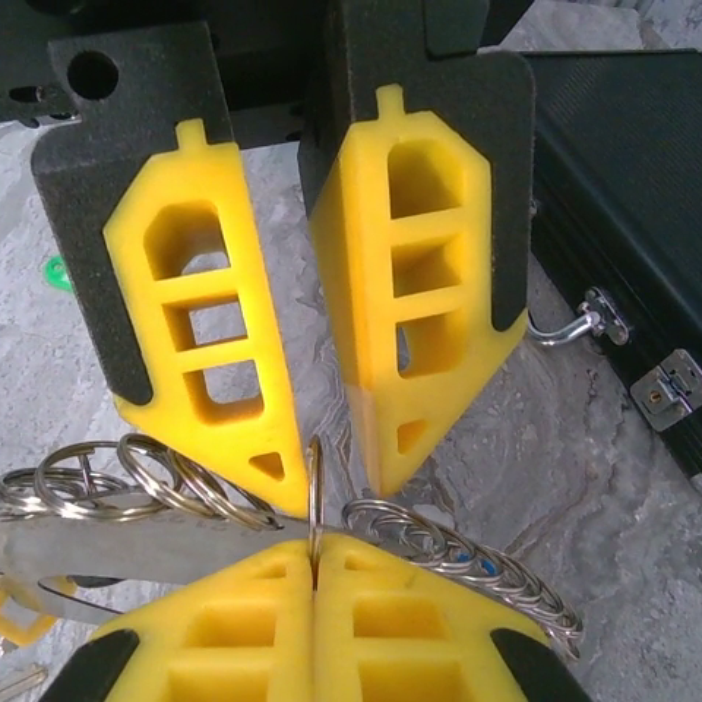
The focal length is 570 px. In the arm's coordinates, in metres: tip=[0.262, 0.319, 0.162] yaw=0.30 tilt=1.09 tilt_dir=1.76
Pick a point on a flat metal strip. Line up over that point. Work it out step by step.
Flat metal strip: at (101, 553)
Spot straight below the gripper: (235, 680)
Gap right in the image ≈ -0.038 m
Gap up in the image ≈ 0.009 m
Image right, in the arm's axes = (cos(yaw), sin(yaw)) = (cos(0.30), sin(0.30)) = (0.955, 0.296)
Image up, in the arm's axes = (-sin(yaw), cos(yaw)) = (-0.296, 0.955)
Move = gap right * image right + gap up * image up = -0.038 * (0.955, 0.296) + 0.009 * (-0.296, 0.955) = (-0.039, -0.003) m
Target = tip + move = (0.262, 0.319) + (-0.039, -0.003) = (0.223, 0.316) m
Distance to move = sqrt((-0.039)^2 + (-0.003)^2) = 0.039 m
Lined up before moving (within 0.02 m)? 0.039 >= 0.02, so no
